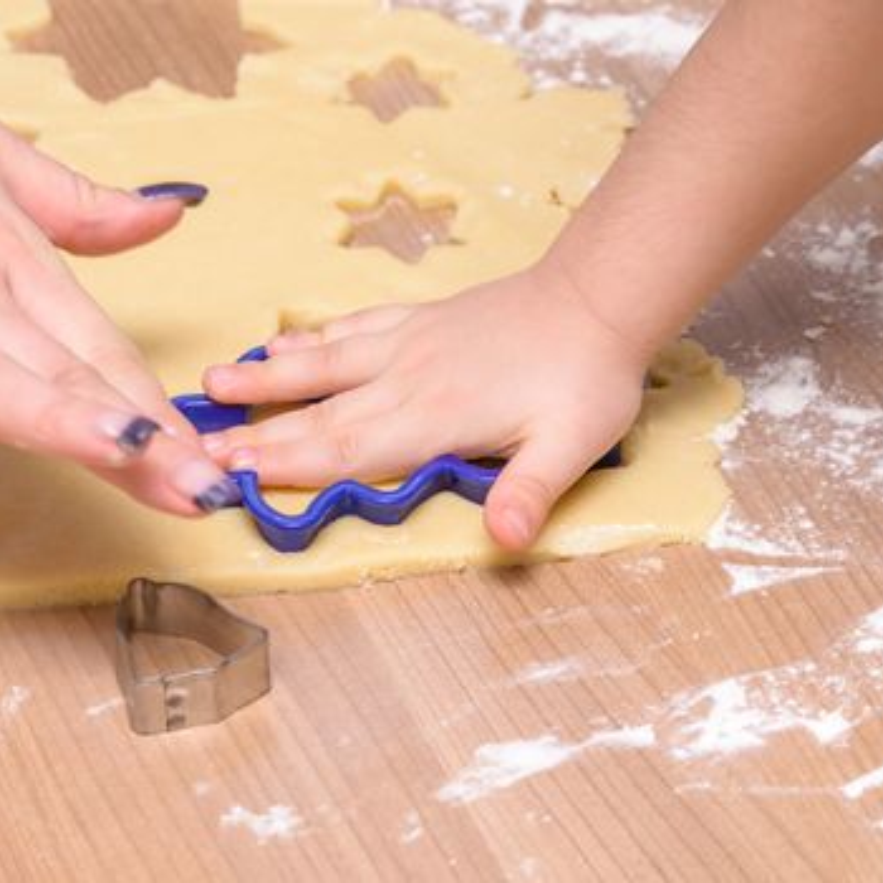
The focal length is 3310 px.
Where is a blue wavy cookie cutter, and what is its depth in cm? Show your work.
Position in the image: (344, 493)
Edge pixels: (172, 402), (616, 462)
Size in pixels = √((616 − 172)² + (462 − 402)²) = 448 px
True size ≈ 11.8 cm
Depth = focal length × true size / size in pixels = 3310 × 11.8 / 448 = 87.2 cm
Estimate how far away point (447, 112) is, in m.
1.033
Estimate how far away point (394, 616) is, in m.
0.863
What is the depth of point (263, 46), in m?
1.074
